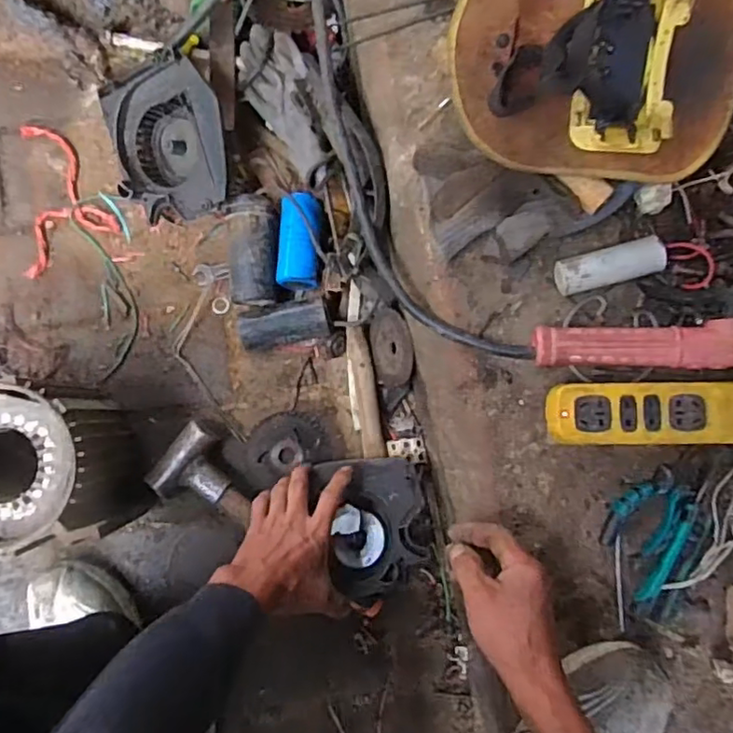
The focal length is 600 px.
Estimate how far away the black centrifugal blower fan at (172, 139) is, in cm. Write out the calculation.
Edge pixels: (153, 63), (190, 220)
Physical size ≈ 18.8 cm
Size in pixels = √((190 - 153)² + (220 - 63)²) = 161 px
Depth = focal length × physical size / size in pixels = 600 × 18.8 / 161 = 70.1 cm
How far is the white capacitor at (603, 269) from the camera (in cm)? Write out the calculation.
Edge pixels: (554, 281), (666, 251)
Physical size ≈ 11.2 cm
Size in pixels = √((666 - 554)² + (281 - 251)²) = 116 px
Depth = focal length × physical size / size in pixels = 600 × 11.2 / 116 = 57.9 cm
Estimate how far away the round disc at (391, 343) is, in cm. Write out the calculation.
Edge pixels: (384, 307), (399, 387)
Physical size ≈ 9.4 cm
Size in pixels = √((399 - 384)² + (387 - 307)²) = 81 px
Depth = focal length × physical size / size in pixels = 600 × 9.4 / 81 = 69.6 cm
